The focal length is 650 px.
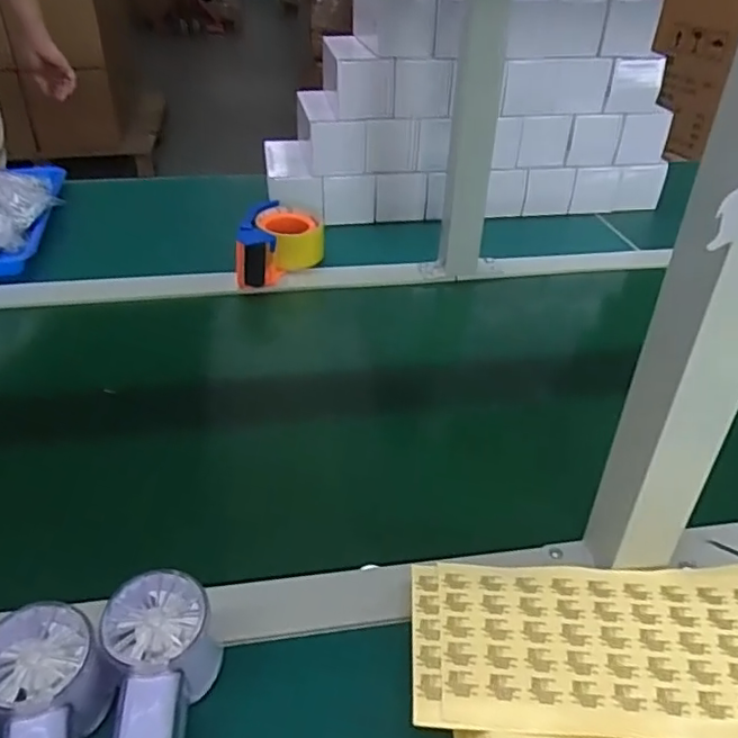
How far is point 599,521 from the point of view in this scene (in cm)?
43.3

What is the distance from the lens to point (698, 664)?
0.357 m

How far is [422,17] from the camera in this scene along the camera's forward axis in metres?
0.781

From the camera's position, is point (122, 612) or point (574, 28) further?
point (574, 28)

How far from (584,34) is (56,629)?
0.843 metres

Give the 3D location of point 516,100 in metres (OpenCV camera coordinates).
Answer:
(0.192, -0.348, 0.845)

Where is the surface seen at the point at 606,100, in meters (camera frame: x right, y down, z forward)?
(0.314, -0.354, 0.861)

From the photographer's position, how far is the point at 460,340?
81.9 centimetres

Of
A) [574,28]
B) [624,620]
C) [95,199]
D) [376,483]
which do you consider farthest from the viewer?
[95,199]

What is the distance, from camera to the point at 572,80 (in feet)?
2.765

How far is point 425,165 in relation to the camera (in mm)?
875

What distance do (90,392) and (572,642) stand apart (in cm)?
138.0

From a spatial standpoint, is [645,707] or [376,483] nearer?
[645,707]

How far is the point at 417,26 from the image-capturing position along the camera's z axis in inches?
30.87

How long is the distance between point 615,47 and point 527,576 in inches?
27.97

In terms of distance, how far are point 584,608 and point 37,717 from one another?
0.969 feet

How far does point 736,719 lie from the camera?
336 mm

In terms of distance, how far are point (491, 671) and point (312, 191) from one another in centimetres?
66.3

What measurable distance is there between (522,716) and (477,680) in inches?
1.08

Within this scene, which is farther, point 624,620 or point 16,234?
point 16,234

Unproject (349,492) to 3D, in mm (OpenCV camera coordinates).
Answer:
(-16, 100, 530)

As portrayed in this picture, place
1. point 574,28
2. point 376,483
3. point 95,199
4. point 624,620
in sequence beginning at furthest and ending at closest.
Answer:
point 95,199
point 574,28
point 376,483
point 624,620

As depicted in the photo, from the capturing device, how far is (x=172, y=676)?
335mm
